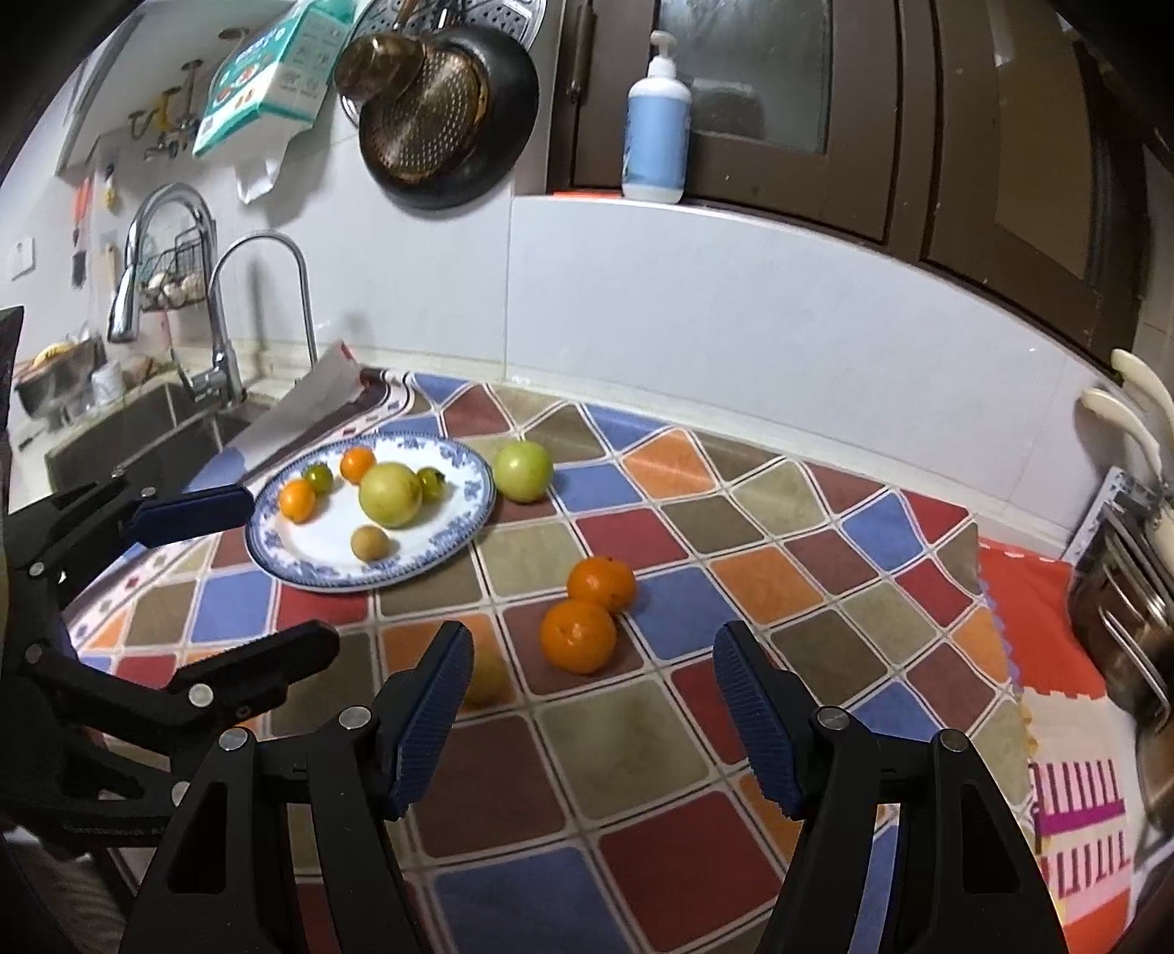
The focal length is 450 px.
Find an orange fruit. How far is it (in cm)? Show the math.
Location: (577, 630)
Opposite edges: (542, 621), (613, 650)
Size in the image = sqrt((613 - 542)**2 + (650 - 621)**2) = 77 px
Physical size ~ 4.1 cm
Depth = focal length * physical size / size in the image = 450 * 4.1 / 77 = 24.0 cm
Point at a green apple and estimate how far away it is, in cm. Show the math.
Location: (523, 468)
Opposite edges: (522, 440), (522, 503)
Size in the image = 503 - 440 = 63 px
Physical size ~ 5.0 cm
Depth = focal length * physical size / size in the image = 450 * 5.0 / 63 = 35.7 cm
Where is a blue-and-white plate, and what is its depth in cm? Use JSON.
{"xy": [307, 555], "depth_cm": 28.5}
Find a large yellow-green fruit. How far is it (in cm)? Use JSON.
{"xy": [389, 488], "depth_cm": 30.3}
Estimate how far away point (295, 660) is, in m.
0.10
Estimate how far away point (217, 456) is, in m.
0.37
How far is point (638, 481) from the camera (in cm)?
41.1
